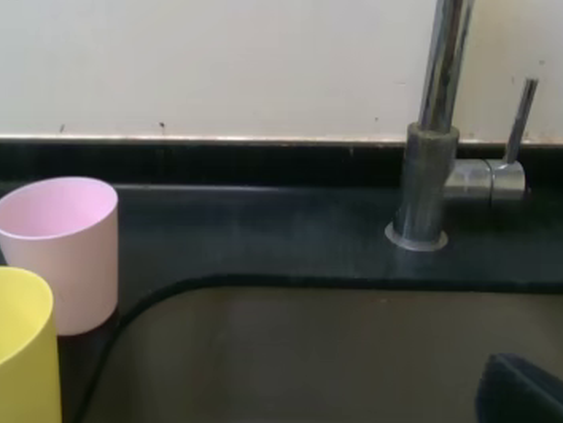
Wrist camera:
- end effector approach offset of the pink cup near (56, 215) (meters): 0.232
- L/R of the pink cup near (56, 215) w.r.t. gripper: left
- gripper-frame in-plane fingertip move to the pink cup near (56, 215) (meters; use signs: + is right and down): (-0.120, 0.110)
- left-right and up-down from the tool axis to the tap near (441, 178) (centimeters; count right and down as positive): (15.4, 10.1)
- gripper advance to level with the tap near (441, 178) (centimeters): 27.5
